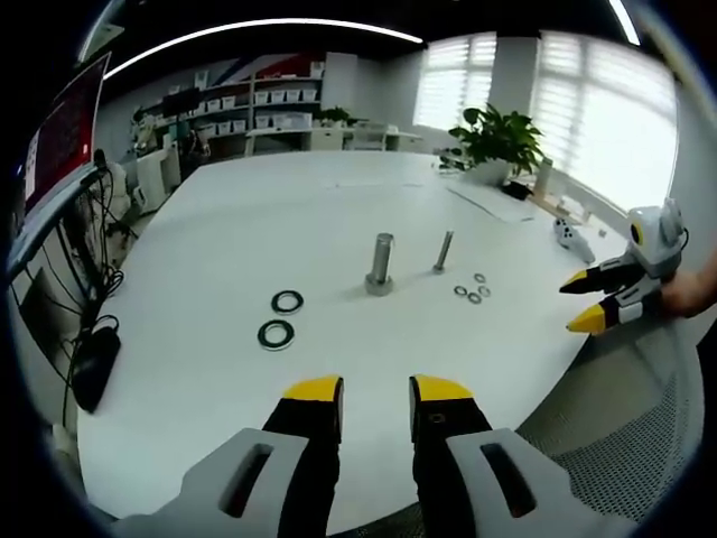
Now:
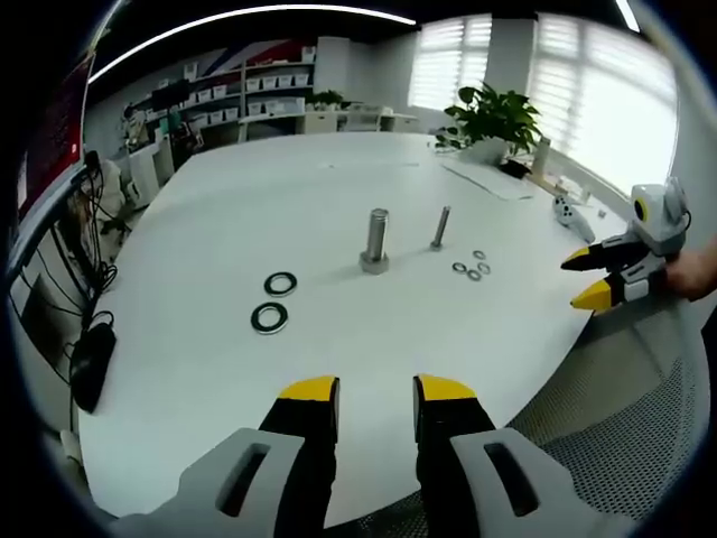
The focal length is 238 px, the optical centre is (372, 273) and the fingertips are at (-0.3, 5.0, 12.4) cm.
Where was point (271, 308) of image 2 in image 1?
[278, 325]
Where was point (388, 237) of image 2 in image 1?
[392, 260]
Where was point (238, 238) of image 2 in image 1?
[244, 254]
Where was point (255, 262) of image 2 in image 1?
[262, 279]
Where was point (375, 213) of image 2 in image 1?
[381, 238]
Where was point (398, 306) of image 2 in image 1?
[401, 327]
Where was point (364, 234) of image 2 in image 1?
[370, 257]
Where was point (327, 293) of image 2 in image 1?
[333, 313]
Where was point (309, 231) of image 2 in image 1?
[316, 251]
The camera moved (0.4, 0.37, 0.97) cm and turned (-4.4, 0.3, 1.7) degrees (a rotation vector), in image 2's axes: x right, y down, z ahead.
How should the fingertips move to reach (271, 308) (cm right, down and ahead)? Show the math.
Same point in image 1: (278, 325)
Lens distortion: small
With the camera's turn undone = (278, 325) rotated by (4.4, -0.3, -1.7) degrees = (279, 309)
Shift in x = 279 − 271 = 8 px, too small to triangulate
Depth by eye ≈ 21.0 cm
Right of the camera ≈ -9.5 cm
Down from the camera ≈ 3.3 cm
Offset = (right, down, depth) − fingertips = (-9.5, 3.3, 21.0) − (-0.3, 5.0, 12.4) = (-9.2, -1.7, 8.6) cm
Between the fingers? no
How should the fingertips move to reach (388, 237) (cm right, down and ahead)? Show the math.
Same point in image 1: (392, 260)
Lens distortion: small
With the camera's turn undone = (392, 260) rotated by (4.4, -0.3, -1.7) degrees = (390, 241)
Shift in y = 241 − 237 = 4 px, too small to triangulate
Depth by eye ≈ 31.6 cm
Right of the camera = (x − centre x) × depth / focal length = (388 − 372) × 31.6 / 238 = 2.1 cm
Down from the camera = (y − centre y) × depth / focal length = (237 − 273) × 31.6 / 238 = -4.8 cm
Offset = (right, down, depth) − fingertips = (2.1, -4.8, 31.6) − (-0.3, 5.0, 12.4) = (2.4, -9.8, 19.2) cm
Between the fingers? no
